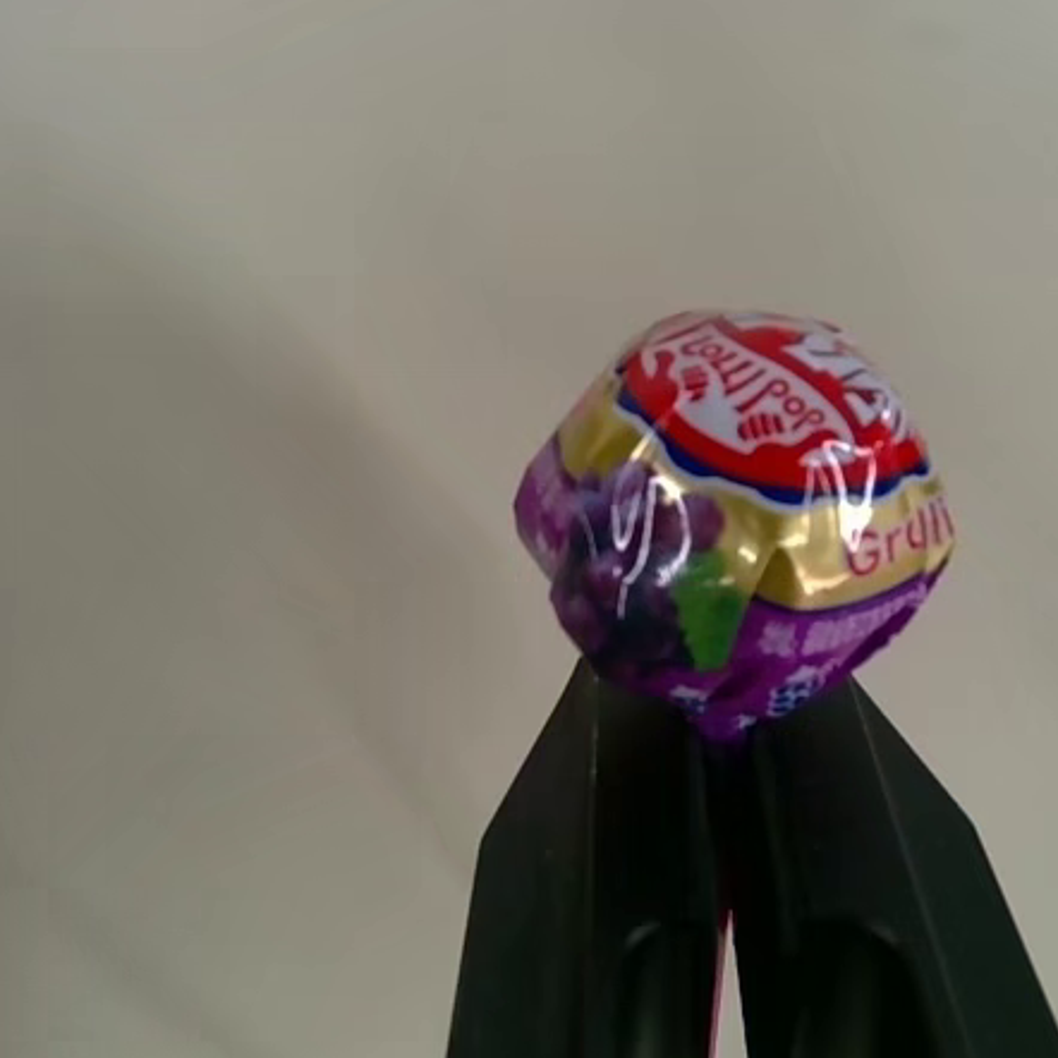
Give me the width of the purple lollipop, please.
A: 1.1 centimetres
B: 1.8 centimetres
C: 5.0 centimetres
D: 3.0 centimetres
D
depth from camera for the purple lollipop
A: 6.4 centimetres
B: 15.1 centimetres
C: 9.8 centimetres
A
